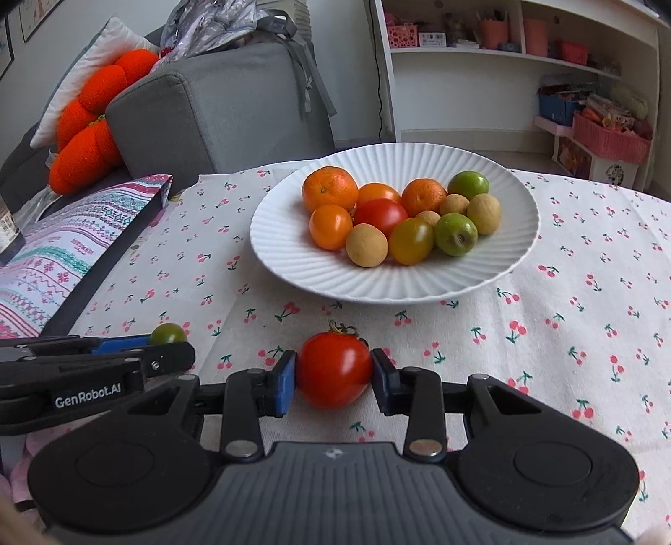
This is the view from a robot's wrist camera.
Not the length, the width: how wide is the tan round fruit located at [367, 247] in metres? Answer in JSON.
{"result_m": 0.027}
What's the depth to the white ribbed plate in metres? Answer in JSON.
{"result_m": 0.209}
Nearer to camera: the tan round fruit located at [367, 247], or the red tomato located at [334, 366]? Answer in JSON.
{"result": "red tomato"}
